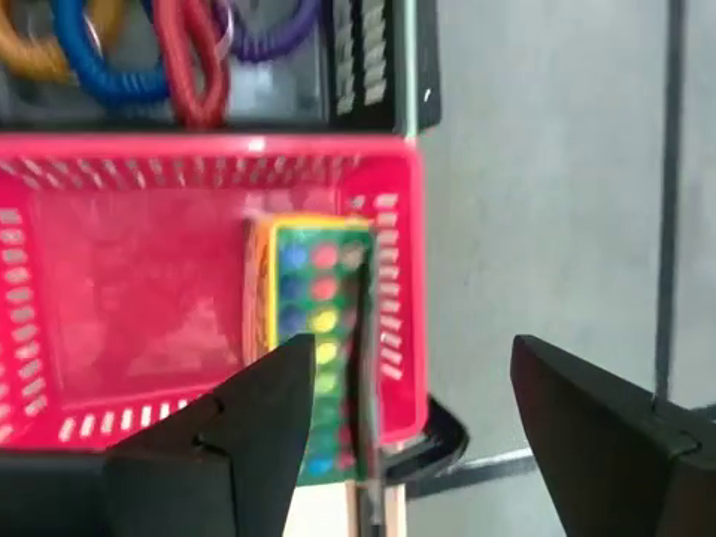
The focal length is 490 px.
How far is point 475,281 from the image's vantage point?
4.228 ft

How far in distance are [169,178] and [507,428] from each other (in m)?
1.405

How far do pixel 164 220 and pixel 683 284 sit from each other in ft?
5.794

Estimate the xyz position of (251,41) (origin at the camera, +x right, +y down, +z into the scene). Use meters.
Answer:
(-0.044, -0.093, 0.199)

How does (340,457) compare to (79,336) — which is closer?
(340,457)

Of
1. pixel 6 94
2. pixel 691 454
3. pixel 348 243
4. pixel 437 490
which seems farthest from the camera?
pixel 437 490

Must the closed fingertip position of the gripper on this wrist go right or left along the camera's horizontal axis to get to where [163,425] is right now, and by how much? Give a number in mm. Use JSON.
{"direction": "left", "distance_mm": 40}

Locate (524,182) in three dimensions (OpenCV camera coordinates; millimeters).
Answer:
(451, -232, 1300)

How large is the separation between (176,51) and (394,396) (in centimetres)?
15.7

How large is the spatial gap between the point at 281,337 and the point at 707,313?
1.918m

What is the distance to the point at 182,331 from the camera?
0.212 metres

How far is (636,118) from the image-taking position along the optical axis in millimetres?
1397

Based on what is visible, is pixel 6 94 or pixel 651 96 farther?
pixel 651 96

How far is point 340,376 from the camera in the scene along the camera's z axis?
124mm

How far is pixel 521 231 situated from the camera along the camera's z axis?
1.317m

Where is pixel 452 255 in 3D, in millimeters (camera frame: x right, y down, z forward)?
(247, -33, 1256)

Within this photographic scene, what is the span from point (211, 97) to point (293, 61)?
0.140 feet

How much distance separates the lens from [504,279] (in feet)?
4.324

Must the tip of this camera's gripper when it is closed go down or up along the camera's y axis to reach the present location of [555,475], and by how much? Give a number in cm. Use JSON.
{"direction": "down", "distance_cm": 1.7}

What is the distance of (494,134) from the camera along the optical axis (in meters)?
1.251

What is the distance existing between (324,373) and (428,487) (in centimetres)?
135.4

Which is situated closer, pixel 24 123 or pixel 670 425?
pixel 670 425

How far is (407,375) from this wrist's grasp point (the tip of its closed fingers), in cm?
8.7

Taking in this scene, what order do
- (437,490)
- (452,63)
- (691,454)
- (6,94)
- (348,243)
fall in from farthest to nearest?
(437,490) → (452,63) → (6,94) → (348,243) → (691,454)

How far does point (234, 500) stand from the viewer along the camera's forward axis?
0.062m

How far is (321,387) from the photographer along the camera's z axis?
0.123 metres

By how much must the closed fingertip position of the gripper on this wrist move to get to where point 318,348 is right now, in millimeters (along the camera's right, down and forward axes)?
(-23, 1, 13)
